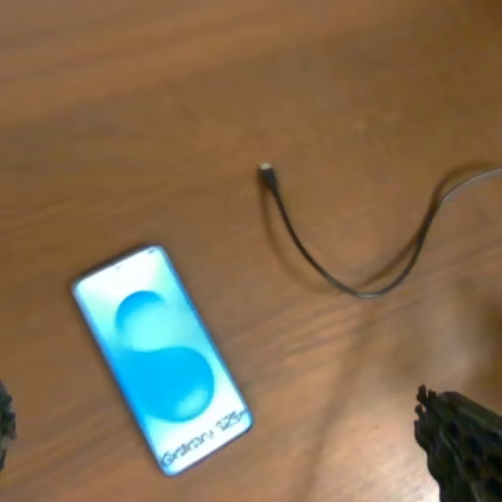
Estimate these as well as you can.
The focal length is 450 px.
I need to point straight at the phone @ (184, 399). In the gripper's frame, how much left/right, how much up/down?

left 2.9cm, down 17.1cm

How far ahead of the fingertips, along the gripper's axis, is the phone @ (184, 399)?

18.0cm

